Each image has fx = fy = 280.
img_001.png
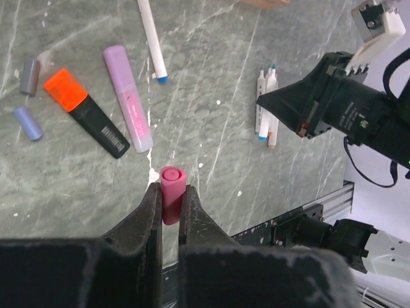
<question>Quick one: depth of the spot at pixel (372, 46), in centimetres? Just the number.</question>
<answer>28.8</answer>
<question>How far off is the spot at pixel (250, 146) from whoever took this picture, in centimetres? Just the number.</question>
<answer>47.3</answer>
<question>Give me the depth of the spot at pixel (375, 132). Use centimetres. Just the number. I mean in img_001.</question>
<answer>29.7</answer>
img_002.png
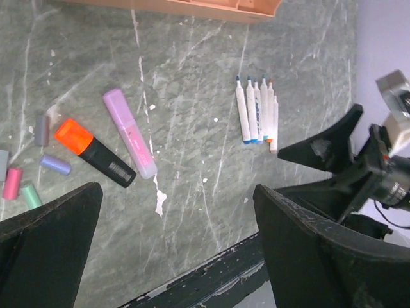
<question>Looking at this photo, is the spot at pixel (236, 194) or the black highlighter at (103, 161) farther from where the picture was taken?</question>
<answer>spot at pixel (236, 194)</answer>
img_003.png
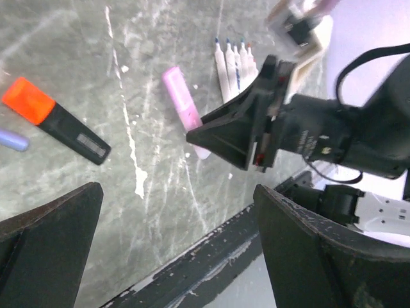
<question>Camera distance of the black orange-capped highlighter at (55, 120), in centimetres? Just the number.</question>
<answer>23.8</answer>
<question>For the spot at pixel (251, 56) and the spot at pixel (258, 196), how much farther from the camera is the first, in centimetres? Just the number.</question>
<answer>32.0</answer>
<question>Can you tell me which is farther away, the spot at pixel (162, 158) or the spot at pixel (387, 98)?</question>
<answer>spot at pixel (162, 158)</answer>
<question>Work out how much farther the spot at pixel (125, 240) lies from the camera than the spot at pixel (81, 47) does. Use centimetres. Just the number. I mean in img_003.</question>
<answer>5.8</answer>
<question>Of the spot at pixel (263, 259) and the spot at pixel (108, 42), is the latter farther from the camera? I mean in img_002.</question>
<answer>Nope.</answer>
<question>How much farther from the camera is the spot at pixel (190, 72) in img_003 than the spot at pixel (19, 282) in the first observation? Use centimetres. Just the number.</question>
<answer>34.6</answer>
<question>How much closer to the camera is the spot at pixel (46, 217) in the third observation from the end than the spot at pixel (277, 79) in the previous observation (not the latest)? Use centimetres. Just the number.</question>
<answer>25.0</answer>
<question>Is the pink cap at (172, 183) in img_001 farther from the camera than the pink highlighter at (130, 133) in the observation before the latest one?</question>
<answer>Nope.</answer>
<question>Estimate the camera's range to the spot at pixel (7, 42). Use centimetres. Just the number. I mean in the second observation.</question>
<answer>25.4</answer>
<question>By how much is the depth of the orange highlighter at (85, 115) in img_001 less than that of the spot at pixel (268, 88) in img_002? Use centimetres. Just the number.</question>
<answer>23.1</answer>
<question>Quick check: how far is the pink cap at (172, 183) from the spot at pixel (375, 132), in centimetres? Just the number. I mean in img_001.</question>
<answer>26.0</answer>
